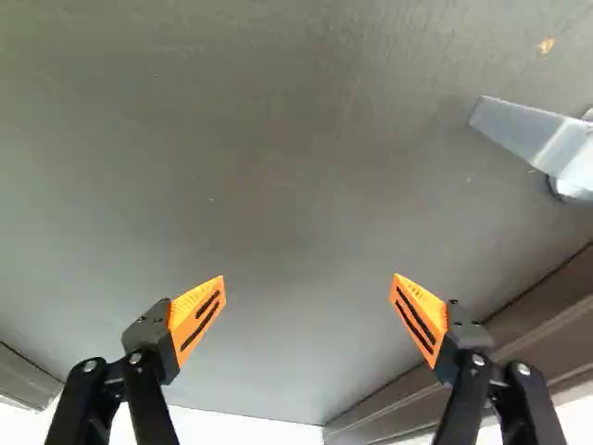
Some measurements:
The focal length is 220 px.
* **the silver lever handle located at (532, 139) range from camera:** 9.9 cm.
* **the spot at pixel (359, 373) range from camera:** 41.3 cm.
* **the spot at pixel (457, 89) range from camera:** 12.8 cm.
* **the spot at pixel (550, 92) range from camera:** 12.5 cm.
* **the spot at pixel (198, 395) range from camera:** 55.6 cm.
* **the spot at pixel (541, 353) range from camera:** 21.9 cm.
